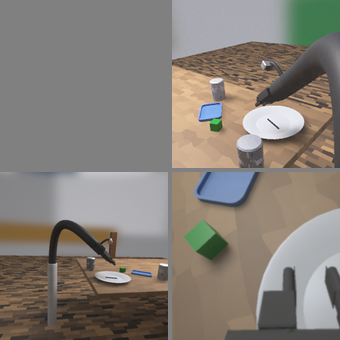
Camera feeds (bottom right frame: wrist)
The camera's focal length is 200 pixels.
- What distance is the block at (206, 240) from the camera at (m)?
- Approx. 0.291 metres.
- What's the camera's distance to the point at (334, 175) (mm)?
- Approx. 290 millimetres.
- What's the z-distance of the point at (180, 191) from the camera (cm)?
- Approx. 41.0 centimetres.
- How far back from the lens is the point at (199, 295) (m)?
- Approx. 0.307 metres.
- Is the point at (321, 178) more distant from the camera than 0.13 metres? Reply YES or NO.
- YES.
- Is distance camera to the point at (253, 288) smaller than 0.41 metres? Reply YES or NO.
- YES.
